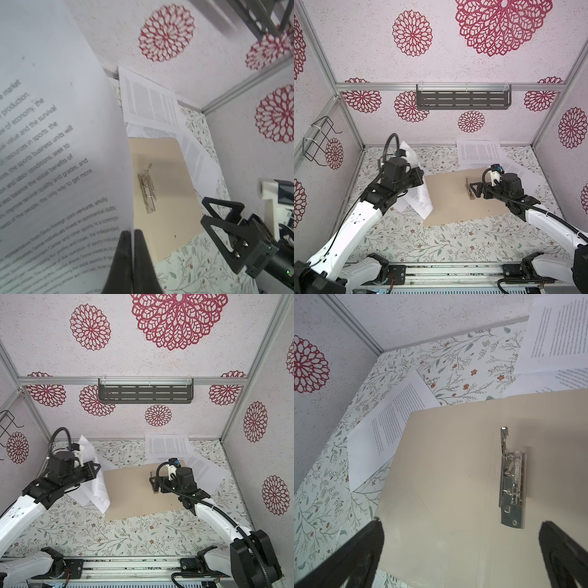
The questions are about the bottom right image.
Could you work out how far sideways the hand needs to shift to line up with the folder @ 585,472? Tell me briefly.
Should be 160 mm to the right.
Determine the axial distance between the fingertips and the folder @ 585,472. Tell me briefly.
About 106 mm.
